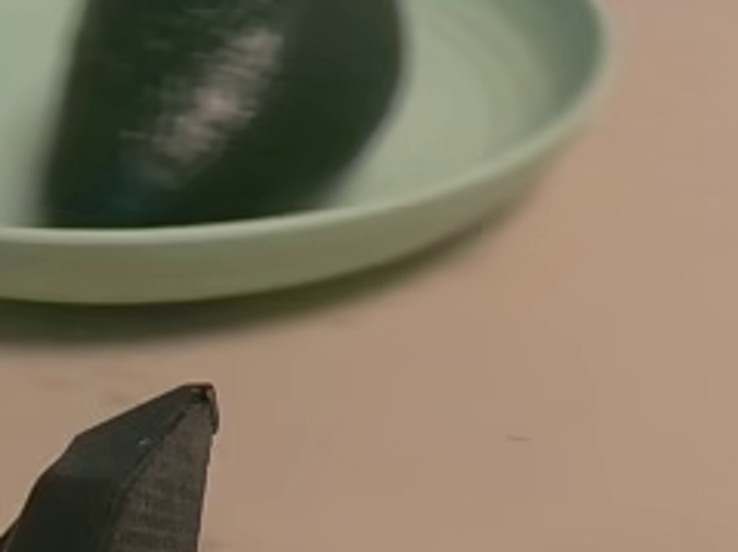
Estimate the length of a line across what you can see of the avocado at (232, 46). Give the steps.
Actual size ≈ 5.8 cm
Edge pixels: (72, 46), (402, 46)
Apparent size = 402 - 72 = 330 px
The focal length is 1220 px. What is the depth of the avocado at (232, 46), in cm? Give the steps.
Depth = focal length × actual size / apparent size = 1220 × 5.8 / 330 = 21.4 cm
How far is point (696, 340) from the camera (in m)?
0.232
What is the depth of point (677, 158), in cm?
28.5
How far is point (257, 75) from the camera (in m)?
0.201
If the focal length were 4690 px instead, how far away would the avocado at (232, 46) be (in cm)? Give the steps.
Depth = focal length × actual size / apparent size = 4690 × 5.8 / 330 = 82.4 cm
